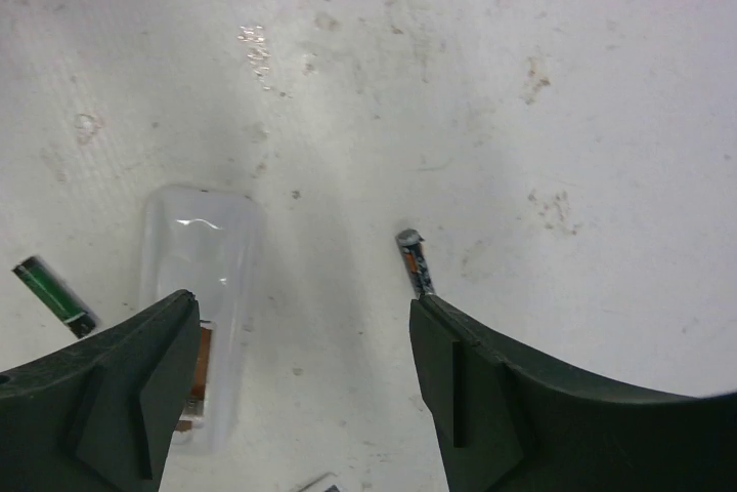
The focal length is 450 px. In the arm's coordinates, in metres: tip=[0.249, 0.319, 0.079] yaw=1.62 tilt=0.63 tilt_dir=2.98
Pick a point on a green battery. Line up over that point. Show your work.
Green battery: at (31, 271)
Where the gripper would land: (284, 246)
Offset right in the image ≈ -0.113 m
Offset up in the image ≈ -0.005 m
Image right, in the arm's axes = (cos(yaw), sin(yaw)) = (cos(1.62), sin(1.62)) = (-0.049, 0.999)
Image up, in the arm's axes = (-sin(yaw), cos(yaw)) = (-0.999, -0.049)
Move = offset right × image right + offset up × image up = -0.113 × (-0.049, 0.999) + (-0.005) × (-0.999, -0.049) = (0.011, -0.113) m
New position = tip + move = (0.249, 0.319) + (0.011, -0.113) = (0.260, 0.206) m
Length of the move = √(0.011² + (-0.113)²) = 0.114 m
Lined up before moving (within 0.02 m)? 0.114 ≥ 0.02, so no
